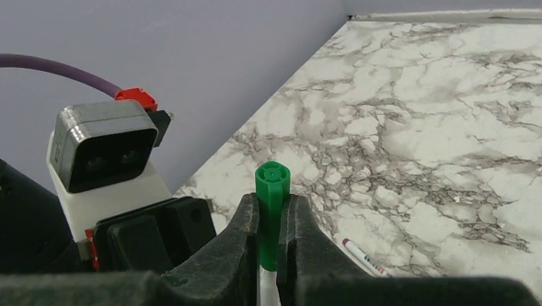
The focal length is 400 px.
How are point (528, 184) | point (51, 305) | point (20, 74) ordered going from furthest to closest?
point (20, 74)
point (528, 184)
point (51, 305)

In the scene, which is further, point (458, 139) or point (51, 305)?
point (458, 139)

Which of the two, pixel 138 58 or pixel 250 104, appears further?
pixel 250 104

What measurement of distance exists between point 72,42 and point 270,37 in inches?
14.28

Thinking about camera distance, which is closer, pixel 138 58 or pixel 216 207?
pixel 216 207

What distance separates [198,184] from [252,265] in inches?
25.81

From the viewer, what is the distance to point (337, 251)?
0.091 m

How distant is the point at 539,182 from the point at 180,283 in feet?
1.379

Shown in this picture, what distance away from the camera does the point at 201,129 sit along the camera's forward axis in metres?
0.788

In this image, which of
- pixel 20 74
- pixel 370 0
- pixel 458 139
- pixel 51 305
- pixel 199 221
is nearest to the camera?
pixel 51 305

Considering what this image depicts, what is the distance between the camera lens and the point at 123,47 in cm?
67.8

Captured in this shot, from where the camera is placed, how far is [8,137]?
2.057 ft

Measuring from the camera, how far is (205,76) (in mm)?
766

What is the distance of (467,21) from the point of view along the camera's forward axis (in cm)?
62.7

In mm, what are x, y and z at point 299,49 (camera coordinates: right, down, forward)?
(63, -225, 862)

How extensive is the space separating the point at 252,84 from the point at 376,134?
344 millimetres

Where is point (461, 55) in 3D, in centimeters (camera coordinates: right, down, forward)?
(28.4, -14.5, 57.6)

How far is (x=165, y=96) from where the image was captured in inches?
29.00

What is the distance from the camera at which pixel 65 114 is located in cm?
18.8

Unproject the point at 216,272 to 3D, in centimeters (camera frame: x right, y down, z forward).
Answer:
(-1.0, 2.3, 7.8)

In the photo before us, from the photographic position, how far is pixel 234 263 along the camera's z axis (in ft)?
0.275

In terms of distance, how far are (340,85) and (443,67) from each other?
17.9 cm

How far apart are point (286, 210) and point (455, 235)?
33.1 cm
